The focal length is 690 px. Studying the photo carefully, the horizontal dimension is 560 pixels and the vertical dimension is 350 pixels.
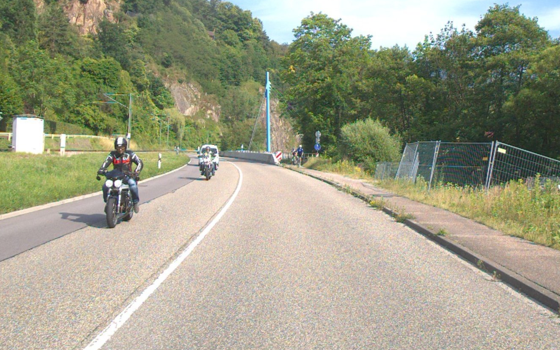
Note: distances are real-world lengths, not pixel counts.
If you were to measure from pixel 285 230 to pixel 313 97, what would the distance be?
202ft

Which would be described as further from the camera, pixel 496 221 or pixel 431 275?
pixel 496 221

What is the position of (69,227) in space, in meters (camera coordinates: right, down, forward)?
(-4.14, 0.97, 13.72)

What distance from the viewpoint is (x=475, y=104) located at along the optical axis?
5267cm

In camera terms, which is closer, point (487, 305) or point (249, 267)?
point (487, 305)

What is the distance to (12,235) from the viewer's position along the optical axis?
40.1 feet

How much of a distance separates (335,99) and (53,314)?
68.4 meters

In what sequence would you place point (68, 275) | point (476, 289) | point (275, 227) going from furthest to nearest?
point (275, 227) > point (68, 275) > point (476, 289)

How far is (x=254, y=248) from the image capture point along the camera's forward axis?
10.9m

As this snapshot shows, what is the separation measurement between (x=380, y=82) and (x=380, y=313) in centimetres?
6271

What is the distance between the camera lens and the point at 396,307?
6.75 m

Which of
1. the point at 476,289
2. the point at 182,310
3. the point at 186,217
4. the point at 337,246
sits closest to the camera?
the point at 182,310

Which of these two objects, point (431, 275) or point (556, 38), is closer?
point (431, 275)

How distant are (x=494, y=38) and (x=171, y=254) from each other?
45.2 metres

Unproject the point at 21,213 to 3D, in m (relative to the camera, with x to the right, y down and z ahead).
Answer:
(-5.76, 0.80, 15.55)

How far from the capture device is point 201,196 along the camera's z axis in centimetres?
2265

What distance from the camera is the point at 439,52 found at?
6184 cm

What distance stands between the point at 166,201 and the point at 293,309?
13.8 metres

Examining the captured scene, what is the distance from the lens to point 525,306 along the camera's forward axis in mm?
6863

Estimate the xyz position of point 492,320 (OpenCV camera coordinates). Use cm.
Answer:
(195, 127, 626)

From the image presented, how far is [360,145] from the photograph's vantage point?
50244 mm

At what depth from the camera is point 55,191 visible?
1911 centimetres

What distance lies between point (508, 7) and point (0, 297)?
169 ft
